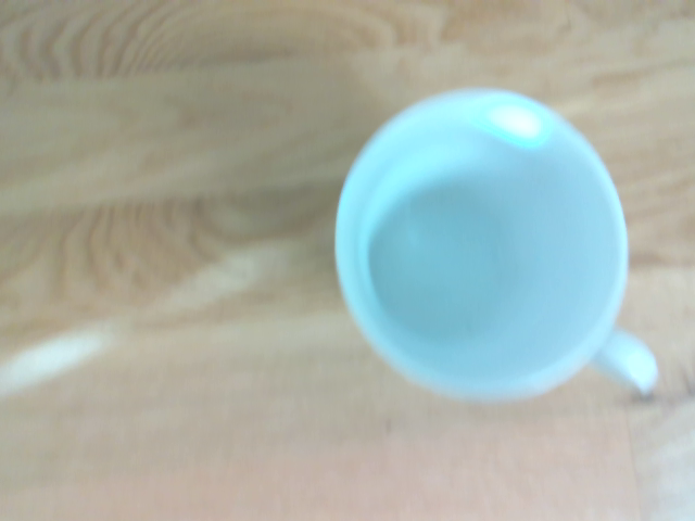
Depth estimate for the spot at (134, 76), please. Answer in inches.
approx. 10.6 in
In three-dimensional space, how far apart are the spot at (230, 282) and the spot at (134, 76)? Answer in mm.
approx. 93 mm
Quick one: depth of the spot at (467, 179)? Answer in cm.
approx. 26.4 cm
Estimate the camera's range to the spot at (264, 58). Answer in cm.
approx. 27.3 cm
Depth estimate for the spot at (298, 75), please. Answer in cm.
approx. 27.3 cm
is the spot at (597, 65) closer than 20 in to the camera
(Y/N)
Y
